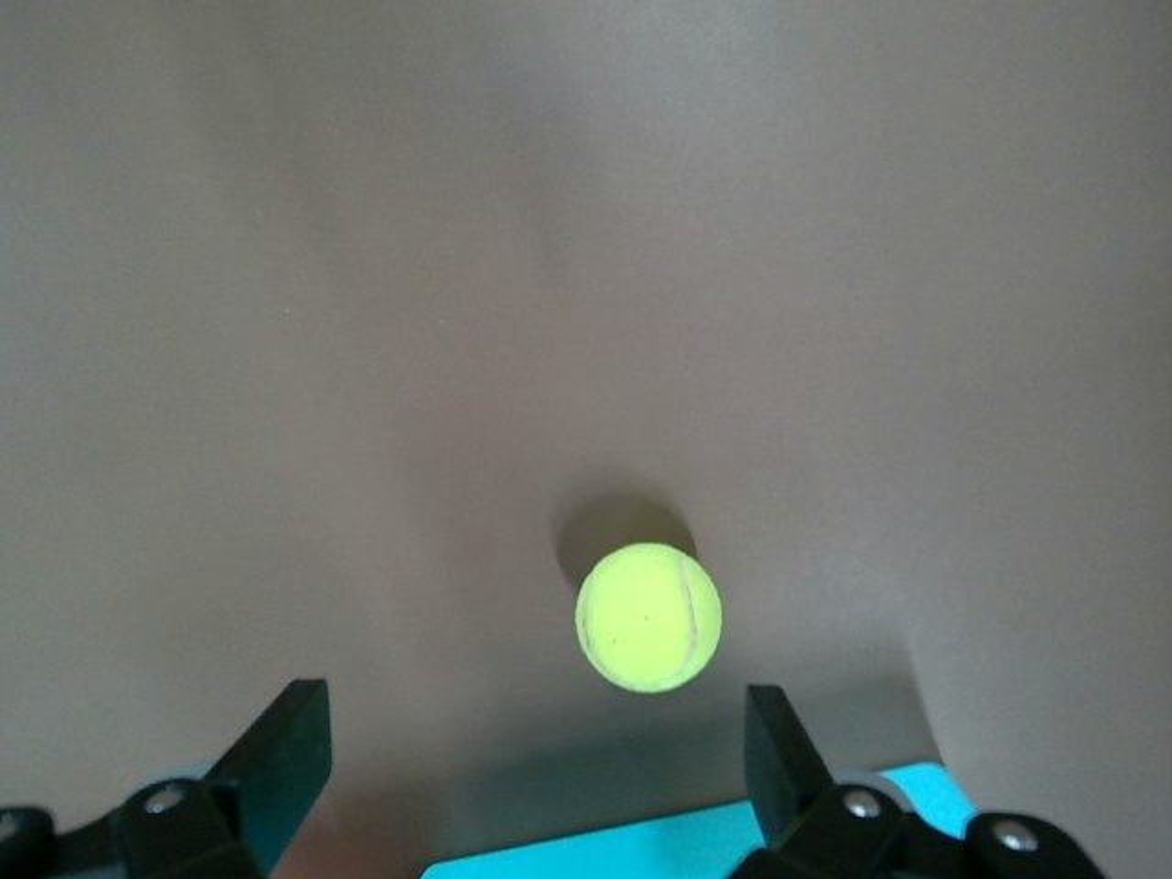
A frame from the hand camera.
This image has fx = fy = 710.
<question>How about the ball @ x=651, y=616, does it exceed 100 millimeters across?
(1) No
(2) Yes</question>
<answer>(1) No</answer>
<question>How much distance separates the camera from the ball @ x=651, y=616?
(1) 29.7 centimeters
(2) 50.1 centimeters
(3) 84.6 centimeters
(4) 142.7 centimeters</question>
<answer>(1) 29.7 centimeters</answer>
